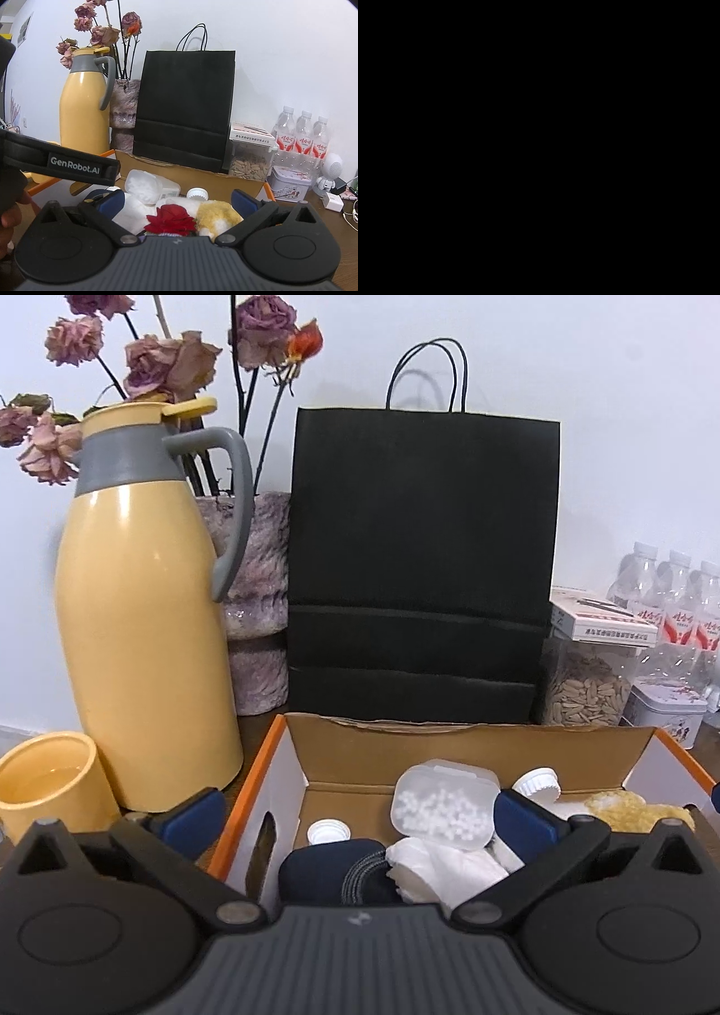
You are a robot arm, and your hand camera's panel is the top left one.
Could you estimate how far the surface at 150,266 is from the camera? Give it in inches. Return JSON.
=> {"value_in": 1.6}
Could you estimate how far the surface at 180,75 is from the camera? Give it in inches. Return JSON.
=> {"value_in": 15.3}
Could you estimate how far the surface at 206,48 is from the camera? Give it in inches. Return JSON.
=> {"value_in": 17.3}
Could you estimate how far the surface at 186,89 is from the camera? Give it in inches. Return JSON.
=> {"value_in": 15.4}
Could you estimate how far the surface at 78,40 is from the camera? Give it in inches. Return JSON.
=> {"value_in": 23.0}
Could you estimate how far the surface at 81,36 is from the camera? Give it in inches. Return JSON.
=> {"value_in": 22.8}
